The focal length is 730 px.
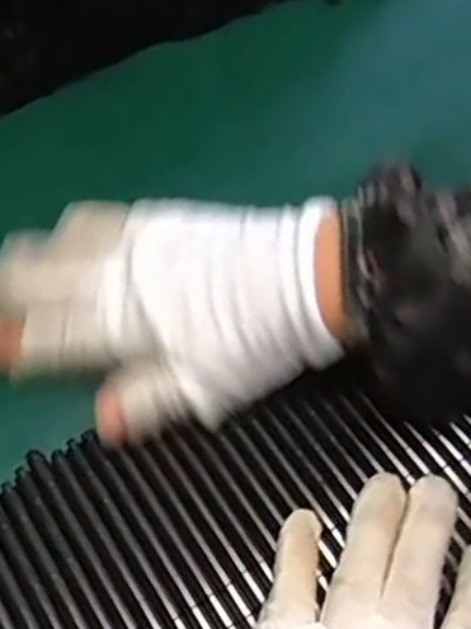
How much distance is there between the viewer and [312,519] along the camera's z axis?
28.2cm

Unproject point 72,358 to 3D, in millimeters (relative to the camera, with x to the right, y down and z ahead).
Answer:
(-69, 19, 309)

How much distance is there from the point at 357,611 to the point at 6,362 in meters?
0.18

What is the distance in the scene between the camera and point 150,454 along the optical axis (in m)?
0.30

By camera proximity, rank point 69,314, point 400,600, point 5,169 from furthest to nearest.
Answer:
point 5,169 > point 69,314 > point 400,600

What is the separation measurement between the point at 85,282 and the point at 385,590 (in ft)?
0.59

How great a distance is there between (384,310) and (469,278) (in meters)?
0.03

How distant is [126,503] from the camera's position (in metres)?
0.29

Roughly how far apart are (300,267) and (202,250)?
0.05 metres

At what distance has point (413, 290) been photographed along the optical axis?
26.4 centimetres

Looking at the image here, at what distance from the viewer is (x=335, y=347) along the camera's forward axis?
282 millimetres

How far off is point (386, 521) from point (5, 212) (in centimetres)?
26.3

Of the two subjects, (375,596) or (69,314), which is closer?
(375,596)

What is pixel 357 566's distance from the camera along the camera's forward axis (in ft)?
0.87

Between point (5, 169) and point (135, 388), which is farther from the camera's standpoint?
point (5, 169)

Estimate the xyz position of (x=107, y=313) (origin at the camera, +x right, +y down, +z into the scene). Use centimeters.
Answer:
(-5.5, 0.0, 31.1)

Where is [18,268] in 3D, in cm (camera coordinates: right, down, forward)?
(-10.3, -2.1, 34.6)

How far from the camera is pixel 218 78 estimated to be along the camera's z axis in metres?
0.47

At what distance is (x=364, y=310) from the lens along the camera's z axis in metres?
0.27

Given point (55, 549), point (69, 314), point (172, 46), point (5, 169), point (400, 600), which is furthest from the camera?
point (172, 46)

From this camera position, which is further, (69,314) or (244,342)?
(69,314)

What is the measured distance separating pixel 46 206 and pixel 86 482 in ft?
0.58

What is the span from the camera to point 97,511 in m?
0.29
